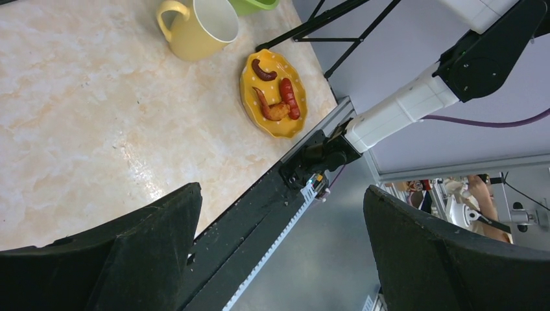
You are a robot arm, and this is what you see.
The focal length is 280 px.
Taken left-right from the claw, the yellow mug at pixel <203, 30> is located 10.7 cm left.
To be level with the yellow mug at pixel <203, 30>, the gripper must still advance 30.3 cm.
